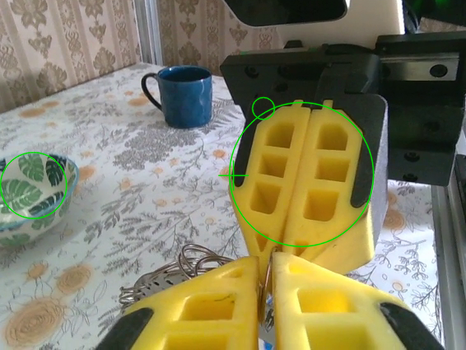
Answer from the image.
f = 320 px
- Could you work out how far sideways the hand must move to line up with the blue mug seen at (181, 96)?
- 126 mm to the left
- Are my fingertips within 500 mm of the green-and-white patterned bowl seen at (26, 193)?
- yes
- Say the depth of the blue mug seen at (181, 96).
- 505 mm
